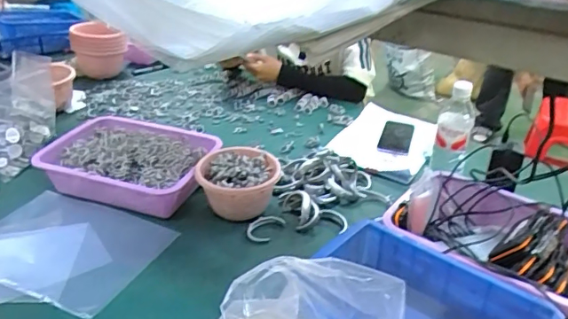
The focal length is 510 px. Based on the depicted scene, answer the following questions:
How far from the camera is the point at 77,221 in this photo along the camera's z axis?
0.874 metres

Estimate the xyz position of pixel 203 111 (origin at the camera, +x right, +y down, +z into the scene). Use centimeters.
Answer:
(-20.1, -12.1, 126.7)

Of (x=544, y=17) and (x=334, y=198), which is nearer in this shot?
(x=544, y=17)

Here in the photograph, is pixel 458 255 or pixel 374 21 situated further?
pixel 458 255

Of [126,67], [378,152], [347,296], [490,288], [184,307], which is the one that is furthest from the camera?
[126,67]

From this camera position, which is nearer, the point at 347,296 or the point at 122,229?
the point at 347,296

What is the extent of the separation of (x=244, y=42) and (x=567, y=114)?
75.46 inches

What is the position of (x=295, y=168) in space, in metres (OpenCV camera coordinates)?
(0.024, 0.018, 0.995)

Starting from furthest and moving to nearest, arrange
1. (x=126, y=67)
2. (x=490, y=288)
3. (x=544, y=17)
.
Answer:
(x=126, y=67)
(x=490, y=288)
(x=544, y=17)

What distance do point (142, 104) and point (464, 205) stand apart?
2.740 feet

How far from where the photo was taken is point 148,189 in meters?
0.848

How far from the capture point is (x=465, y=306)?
705mm

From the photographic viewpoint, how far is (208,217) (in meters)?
0.910

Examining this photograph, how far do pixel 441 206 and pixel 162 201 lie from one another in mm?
484

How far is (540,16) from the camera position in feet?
1.078

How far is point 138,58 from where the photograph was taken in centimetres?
139.6

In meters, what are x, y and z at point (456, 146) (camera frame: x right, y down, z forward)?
(0.316, -0.024, 0.923)

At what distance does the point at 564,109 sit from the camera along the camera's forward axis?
1.959 meters

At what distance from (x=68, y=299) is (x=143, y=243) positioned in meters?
0.146

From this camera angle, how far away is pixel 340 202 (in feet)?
3.116

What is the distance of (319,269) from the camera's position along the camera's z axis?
0.461 meters

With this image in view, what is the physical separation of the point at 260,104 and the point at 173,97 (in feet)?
0.762

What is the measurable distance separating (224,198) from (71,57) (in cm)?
87.3
